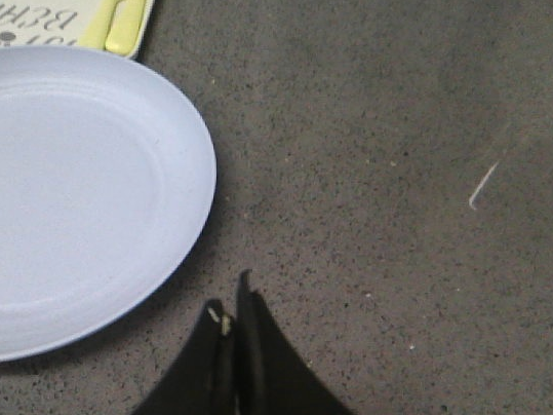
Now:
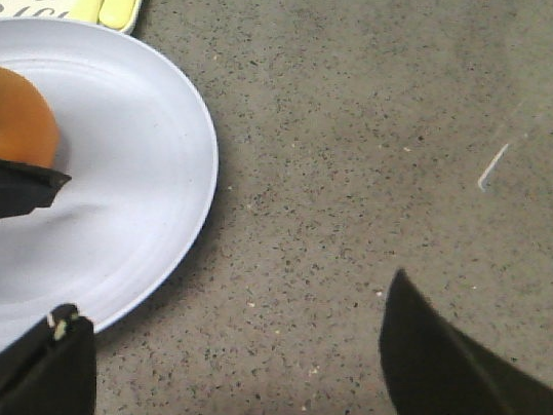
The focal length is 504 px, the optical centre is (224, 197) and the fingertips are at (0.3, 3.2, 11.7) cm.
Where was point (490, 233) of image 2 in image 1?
[472, 240]
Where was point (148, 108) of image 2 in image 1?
[149, 126]
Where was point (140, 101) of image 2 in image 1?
[142, 119]
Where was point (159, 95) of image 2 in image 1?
[160, 114]
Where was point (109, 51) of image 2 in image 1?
[114, 75]
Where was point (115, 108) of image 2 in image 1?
[118, 125]
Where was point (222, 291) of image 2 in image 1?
[220, 292]
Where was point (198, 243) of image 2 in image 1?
[197, 249]
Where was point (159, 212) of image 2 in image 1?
[161, 220]
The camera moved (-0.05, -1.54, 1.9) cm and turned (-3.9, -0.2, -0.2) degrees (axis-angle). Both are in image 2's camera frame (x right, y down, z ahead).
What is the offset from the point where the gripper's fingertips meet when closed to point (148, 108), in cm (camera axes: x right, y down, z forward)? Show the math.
Match in image 1: (149, 126)
Lens distortion: small
Without the rotation = (149, 126) rotated by (3.9, 0.2, 0.2) degrees = (150, 90)
Disparity in y = 90 - 108 = -18 px
Pixels from centre = 90 - 197 = -107 px
Depth = (focal length × move down - pixels from centre × move ahead) / disparity = (504 × (-1.54) - (-107) × 1.9) / (-18) = (-776.16 - (-203.3)) / (-18) = -572.86 / (-18) = 31.8 cm
Right of the camera = (x - centre x) × depth / focal length = (148 - 224) × 31.8 / 504 = -4.8 cm
Down from the camera = (y - centre y) × depth / focal length = (108 - 197) × 31.8 / 504 = -5.6 cm
Offset = (right, down, depth) - fingertips = (-4.8, -5.6, 31.8) - (0.3, 3.2, 11.7) = (-5.1, -8.8, 20.1) cm
Would the fingertips close on that exact spot? no
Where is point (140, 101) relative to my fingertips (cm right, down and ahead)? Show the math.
Match in image 1: (142, 119)
Lens distortion: small
Without the rotation = (142, 119) rotated by (3.9, 0.2, 0.2) degrees = (143, 83)
Disparity in y = 83 - 101 = -18 px
Pixels from centre = 83 - 197 = -114 px
Depth = (focal length × move down - pixels from centre × move ahead) / disparity = (504 × (-1.54) - (-114) × 1.9) / (-18) = (-776.16 - (-216.6)) / (-18) = -559.56 / (-18) = 31.1 cm
Right of the camera = (x - centre x) × depth / focal length = (140 - 224) × 31.1 / 504 = -5.2 cm
Down from the camera = (y - centre y) × depth / focal length = (101 - 197) × 31.1 / 504 = -5.9 cm
Offset = (right, down, depth) - fingertips = (-5.2, -5.9, 31.1) - (0.3, 3.2, 11.7) = (-5.5, -9.1, 19.4) cm
Would the fingertips close on that exact spot? no
